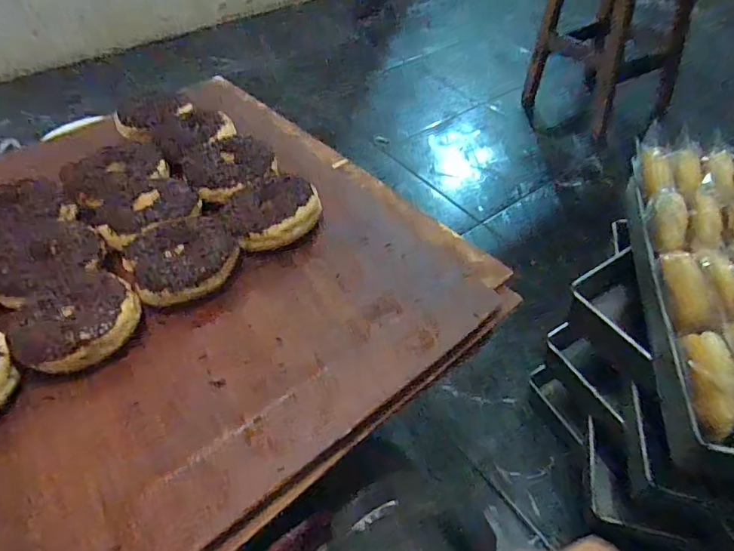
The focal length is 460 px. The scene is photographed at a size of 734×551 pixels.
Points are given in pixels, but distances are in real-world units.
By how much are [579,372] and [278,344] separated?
16.42 inches

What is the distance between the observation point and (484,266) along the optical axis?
16.85 inches

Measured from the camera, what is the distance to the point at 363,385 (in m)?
0.36

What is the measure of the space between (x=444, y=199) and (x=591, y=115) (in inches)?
24.29

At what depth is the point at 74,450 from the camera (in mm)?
350

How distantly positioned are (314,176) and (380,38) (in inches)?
69.27

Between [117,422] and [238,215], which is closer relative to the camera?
[117,422]

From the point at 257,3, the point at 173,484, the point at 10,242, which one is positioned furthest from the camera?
the point at 257,3

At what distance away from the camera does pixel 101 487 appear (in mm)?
330

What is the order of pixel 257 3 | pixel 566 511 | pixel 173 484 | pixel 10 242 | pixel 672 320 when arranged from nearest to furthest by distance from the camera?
1. pixel 173 484
2. pixel 672 320
3. pixel 10 242
4. pixel 566 511
5. pixel 257 3

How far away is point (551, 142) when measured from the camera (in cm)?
139.0

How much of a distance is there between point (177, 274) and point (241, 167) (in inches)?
6.19

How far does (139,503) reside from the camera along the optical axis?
318 millimetres

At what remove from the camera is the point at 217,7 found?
223.2 cm

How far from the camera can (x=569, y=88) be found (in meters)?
1.43

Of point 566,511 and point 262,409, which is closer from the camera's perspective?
point 262,409

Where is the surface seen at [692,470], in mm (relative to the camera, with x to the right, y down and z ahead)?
(355, 213, 473)

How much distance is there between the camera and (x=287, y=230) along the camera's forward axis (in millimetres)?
449

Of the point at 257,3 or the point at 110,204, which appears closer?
the point at 110,204

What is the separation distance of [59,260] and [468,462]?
58.9 cm

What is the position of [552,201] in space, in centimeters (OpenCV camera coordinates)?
(46.4, -18.4, 111.8)

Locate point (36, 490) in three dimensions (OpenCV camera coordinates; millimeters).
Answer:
(-218, 144, 334)

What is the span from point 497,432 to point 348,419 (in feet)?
1.57
